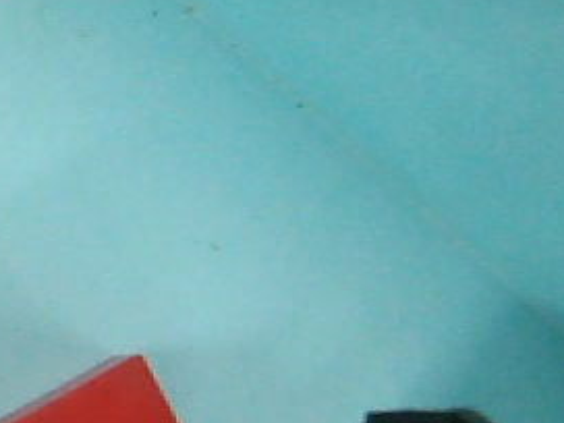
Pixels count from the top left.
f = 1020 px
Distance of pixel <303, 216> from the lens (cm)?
23.6cm.

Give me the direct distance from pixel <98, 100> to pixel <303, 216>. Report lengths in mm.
54mm.

